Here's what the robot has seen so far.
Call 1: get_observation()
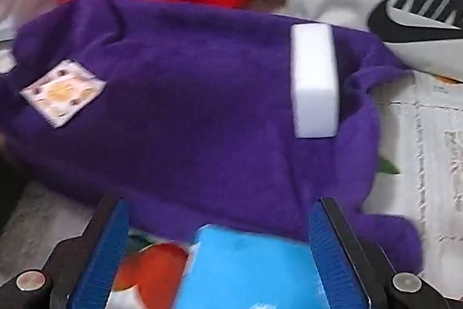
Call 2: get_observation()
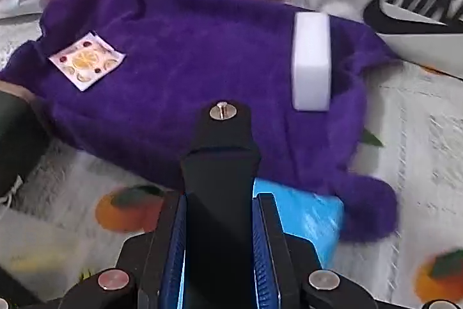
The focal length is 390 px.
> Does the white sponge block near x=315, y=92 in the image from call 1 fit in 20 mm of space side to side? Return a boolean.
false
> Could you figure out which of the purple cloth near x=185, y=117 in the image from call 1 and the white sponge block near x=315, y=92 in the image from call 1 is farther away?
The purple cloth lies farther out.
